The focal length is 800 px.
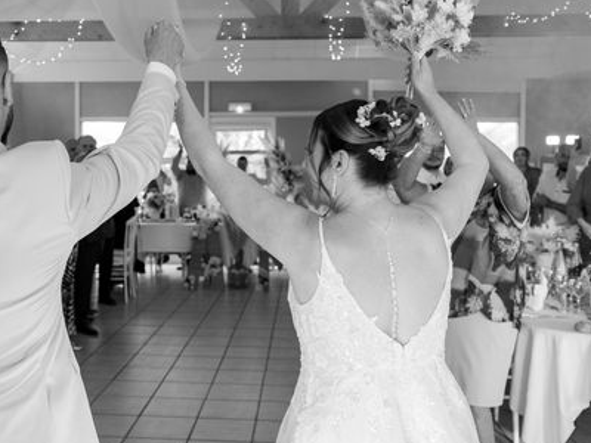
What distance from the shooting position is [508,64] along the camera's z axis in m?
8.89

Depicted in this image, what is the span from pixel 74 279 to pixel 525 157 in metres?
4.40

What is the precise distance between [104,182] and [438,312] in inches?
33.4

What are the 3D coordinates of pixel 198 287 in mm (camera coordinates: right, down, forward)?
(-1113, 754, 9200)

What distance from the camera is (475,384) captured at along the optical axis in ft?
11.7

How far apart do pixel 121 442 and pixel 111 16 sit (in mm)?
3082

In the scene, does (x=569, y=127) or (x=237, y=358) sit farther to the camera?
(x=569, y=127)

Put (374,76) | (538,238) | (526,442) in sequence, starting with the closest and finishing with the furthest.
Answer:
(526,442) → (538,238) → (374,76)

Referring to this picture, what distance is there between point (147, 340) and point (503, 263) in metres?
3.76

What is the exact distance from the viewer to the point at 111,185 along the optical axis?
127 centimetres

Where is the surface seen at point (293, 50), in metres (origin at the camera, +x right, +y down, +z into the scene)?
(-0.03, -2.51, 11.78)

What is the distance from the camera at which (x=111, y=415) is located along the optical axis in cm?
443

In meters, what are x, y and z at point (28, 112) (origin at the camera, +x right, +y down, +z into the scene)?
(-4.02, -1.64, 11.82)

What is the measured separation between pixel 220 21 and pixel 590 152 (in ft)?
13.2

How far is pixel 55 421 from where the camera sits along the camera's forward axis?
131 cm

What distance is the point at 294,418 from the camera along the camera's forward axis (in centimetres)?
181

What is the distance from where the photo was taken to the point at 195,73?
39.1 feet

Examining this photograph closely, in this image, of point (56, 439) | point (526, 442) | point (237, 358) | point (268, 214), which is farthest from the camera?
point (237, 358)

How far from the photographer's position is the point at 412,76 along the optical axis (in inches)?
76.7

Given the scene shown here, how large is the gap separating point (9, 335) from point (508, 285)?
2.64m

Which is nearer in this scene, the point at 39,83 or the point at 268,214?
the point at 268,214

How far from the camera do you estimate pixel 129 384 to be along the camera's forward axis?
5.09 metres

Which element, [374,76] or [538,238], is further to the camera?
[374,76]
